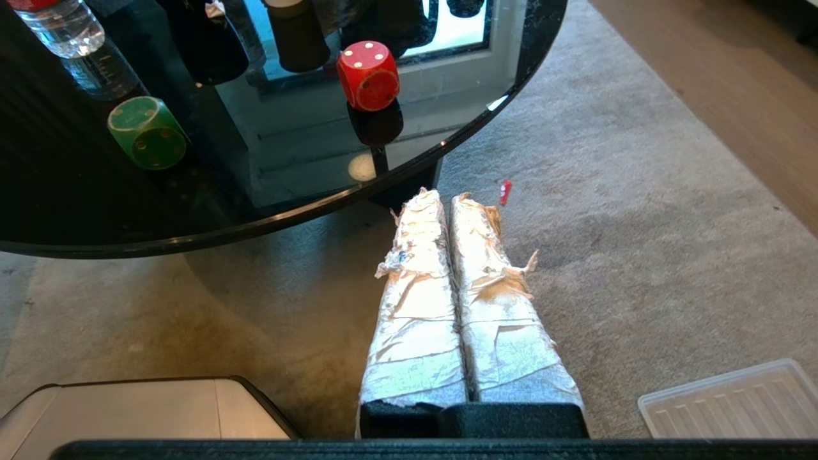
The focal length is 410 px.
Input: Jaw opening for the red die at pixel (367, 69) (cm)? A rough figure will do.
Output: It measures about 5 cm.
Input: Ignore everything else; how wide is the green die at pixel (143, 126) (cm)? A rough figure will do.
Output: It measures about 5 cm.
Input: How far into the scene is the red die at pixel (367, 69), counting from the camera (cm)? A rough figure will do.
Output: Close to 36 cm.
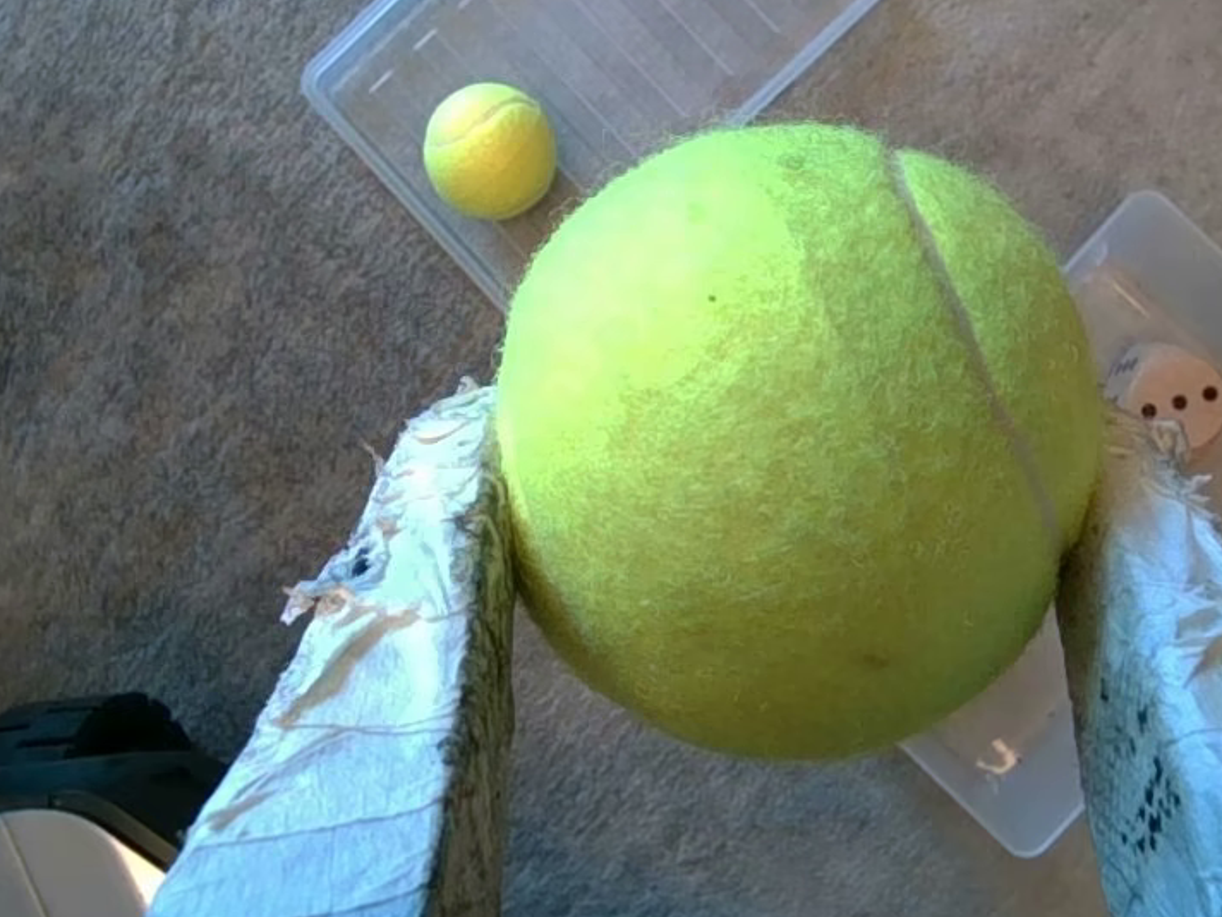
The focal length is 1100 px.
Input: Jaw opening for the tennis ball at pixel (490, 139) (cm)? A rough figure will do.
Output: It measures about 6 cm.
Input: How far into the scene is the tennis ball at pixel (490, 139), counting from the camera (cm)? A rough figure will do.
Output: Close to 52 cm.
